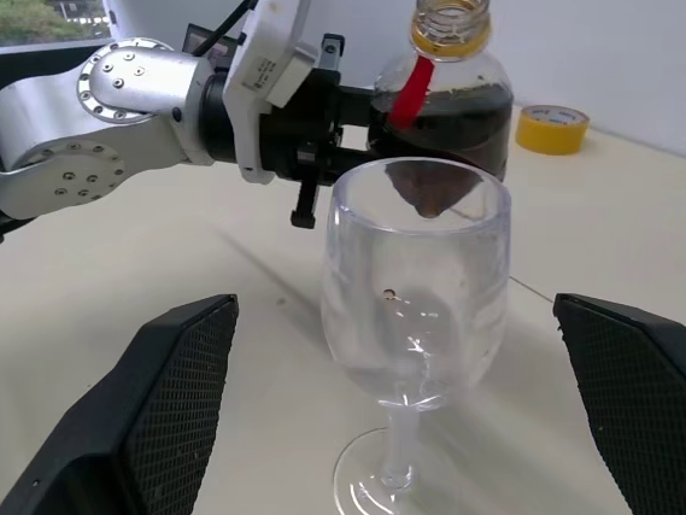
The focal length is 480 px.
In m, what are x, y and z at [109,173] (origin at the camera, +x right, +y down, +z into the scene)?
(-0.131, -0.047, 0.266)

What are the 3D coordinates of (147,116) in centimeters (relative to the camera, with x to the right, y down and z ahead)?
(-10.2, -7.4, 24.7)

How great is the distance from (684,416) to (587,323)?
0.027m

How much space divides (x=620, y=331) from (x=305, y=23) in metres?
0.169

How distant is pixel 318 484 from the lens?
0.252m

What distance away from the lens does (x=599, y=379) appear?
0.085m

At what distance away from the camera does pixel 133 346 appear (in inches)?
2.85

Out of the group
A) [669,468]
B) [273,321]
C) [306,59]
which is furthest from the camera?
[273,321]

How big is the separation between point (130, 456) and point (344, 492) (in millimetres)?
217

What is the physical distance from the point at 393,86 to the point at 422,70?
1.6cm

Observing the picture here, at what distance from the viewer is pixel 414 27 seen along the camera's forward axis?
21.3 cm

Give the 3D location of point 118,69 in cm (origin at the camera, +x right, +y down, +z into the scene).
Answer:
(-12.0, -10.0, 25.3)

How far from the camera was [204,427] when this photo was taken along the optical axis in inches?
3.23

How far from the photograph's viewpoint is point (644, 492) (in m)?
0.072

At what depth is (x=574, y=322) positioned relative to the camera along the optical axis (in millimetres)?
95

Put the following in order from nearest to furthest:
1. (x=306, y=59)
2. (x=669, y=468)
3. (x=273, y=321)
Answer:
1. (x=669, y=468)
2. (x=306, y=59)
3. (x=273, y=321)

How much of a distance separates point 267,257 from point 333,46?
8.35 inches

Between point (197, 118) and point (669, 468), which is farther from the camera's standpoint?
point (197, 118)

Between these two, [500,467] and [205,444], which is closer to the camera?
[205,444]

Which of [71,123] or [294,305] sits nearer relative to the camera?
[71,123]

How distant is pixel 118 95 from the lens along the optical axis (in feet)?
0.813

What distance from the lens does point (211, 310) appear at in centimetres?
9.1

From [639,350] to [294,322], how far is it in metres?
0.293
